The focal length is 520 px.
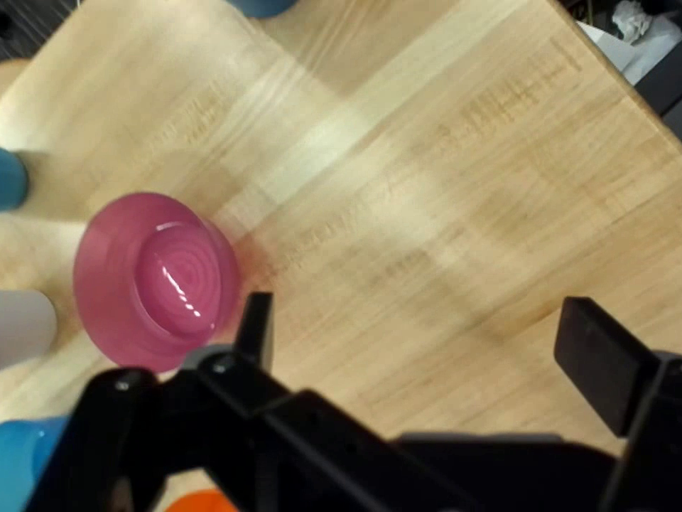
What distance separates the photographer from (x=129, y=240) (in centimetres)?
37.5

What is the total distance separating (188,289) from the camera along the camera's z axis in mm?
377

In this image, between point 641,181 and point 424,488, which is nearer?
point 424,488

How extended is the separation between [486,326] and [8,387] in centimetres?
39.8

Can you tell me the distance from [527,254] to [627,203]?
59mm

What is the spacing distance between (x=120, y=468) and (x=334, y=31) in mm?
320

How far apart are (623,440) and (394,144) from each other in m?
0.218

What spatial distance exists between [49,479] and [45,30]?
78.27 inches

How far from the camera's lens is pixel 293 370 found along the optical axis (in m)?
0.357

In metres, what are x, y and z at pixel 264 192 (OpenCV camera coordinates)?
(-0.053, -0.044, 0.360)

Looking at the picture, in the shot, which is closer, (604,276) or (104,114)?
(604,276)

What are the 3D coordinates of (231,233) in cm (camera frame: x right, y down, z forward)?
(-7.8, -1.6, 36.9)

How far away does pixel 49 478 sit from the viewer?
0.260 ft

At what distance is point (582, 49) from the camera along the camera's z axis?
302 millimetres

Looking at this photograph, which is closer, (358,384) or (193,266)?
(358,384)

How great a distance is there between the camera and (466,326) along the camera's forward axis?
32.3 cm

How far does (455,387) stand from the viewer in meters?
0.326

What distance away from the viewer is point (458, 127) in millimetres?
322

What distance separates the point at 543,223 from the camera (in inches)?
12.18

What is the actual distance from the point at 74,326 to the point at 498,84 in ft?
1.188

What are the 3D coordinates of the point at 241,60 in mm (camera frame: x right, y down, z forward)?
(-70, -137, 365)

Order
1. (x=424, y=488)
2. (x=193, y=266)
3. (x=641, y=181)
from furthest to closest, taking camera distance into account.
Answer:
(x=193, y=266)
(x=641, y=181)
(x=424, y=488)

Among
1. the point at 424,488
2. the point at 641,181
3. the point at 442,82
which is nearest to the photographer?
the point at 424,488
